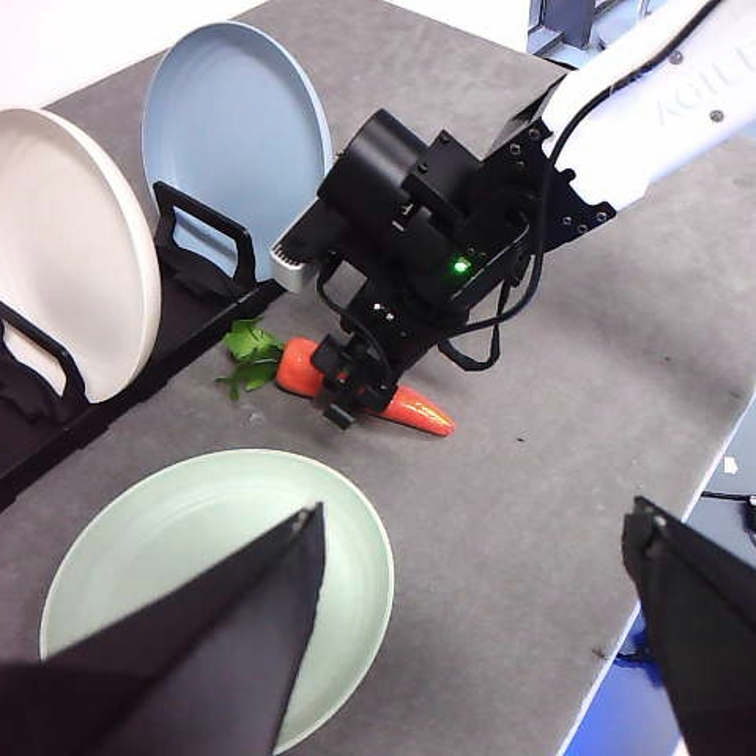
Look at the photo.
fingertips → the green plate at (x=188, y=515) (inches) ... 15.3
